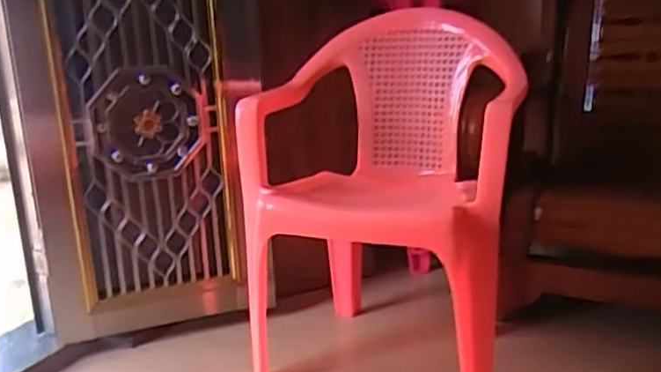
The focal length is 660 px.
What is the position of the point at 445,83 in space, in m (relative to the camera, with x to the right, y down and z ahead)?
(0.251, -0.223, 1.440)

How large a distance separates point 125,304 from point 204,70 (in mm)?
566

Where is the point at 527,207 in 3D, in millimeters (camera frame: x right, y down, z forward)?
(447, 49, 1503)

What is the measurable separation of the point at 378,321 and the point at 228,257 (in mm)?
407

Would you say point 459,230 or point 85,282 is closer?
point 459,230

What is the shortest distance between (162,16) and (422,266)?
977 millimetres

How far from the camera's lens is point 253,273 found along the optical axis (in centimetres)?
134.7

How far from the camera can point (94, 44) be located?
1.360m

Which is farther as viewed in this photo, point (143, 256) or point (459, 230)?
point (143, 256)

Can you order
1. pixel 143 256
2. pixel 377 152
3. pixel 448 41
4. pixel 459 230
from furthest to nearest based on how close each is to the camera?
pixel 377 152 → pixel 143 256 → pixel 448 41 → pixel 459 230

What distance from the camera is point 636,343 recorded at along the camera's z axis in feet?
4.675

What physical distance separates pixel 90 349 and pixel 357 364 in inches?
23.86

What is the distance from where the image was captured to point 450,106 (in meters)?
1.498

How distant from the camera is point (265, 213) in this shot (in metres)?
1.238

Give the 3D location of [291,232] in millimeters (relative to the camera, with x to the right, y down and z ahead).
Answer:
(-72, 85, 1227)

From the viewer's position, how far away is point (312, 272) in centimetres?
173.9

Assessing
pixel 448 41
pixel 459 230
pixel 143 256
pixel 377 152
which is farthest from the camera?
pixel 377 152

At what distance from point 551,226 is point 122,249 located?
0.960 m

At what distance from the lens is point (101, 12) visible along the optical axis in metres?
1.325

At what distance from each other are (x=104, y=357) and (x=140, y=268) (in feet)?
0.709

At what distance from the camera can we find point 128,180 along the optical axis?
1.452 meters

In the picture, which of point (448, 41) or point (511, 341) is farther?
point (511, 341)

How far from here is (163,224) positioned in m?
1.506
